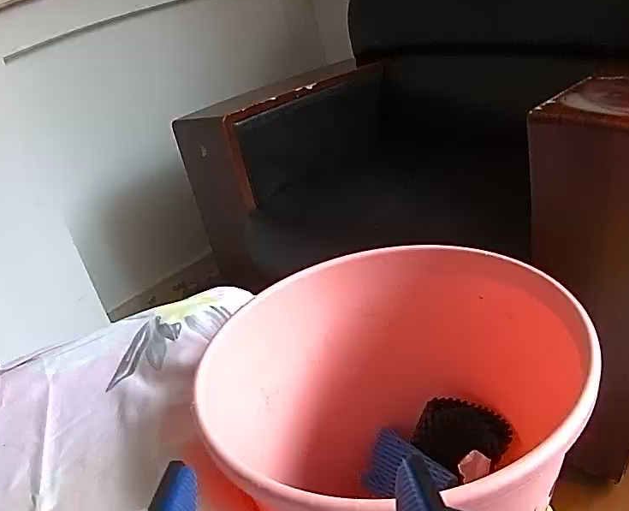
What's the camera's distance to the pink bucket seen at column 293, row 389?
Roughly 37.2 cm.
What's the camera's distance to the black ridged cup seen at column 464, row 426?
Roughly 36.4 cm.
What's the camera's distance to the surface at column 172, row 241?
Roughly 146.9 cm.
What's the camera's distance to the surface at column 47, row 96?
Roughly 113.5 cm.
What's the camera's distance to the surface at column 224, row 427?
Roughly 27.0 cm.
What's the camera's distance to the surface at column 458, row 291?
Roughly 35.9 cm.
